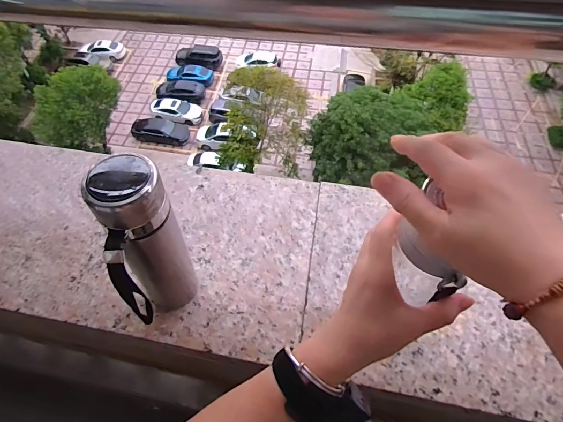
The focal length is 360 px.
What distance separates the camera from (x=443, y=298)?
31.3cm

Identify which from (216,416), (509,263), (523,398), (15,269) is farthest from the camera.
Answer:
(15,269)

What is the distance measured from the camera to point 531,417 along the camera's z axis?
413 mm

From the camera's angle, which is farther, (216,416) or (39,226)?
(39,226)

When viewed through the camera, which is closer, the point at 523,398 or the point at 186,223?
the point at 523,398

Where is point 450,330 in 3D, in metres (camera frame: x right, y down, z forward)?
(0.207, 0.148, 0.461)

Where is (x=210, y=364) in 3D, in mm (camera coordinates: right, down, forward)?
(-157, 337, 773)

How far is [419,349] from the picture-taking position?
0.45 metres

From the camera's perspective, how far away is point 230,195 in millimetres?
575

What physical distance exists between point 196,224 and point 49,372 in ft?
4.24

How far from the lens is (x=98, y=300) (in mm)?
466

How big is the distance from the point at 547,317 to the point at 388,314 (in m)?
0.12

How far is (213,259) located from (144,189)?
0.23 meters

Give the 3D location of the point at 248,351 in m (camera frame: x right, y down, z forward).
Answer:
(-0.042, 0.173, 0.437)

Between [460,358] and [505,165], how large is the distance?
0.979 feet

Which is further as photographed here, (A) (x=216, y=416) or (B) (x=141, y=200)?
(A) (x=216, y=416)

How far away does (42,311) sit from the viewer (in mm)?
450

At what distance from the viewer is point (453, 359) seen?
1.453 feet

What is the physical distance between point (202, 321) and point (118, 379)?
1.24 meters

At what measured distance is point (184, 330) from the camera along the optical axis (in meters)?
0.45

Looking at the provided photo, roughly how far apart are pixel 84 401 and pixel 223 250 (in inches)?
53.64

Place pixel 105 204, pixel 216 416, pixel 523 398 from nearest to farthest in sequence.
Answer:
pixel 105 204, pixel 216 416, pixel 523 398

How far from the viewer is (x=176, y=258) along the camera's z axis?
0.39 m
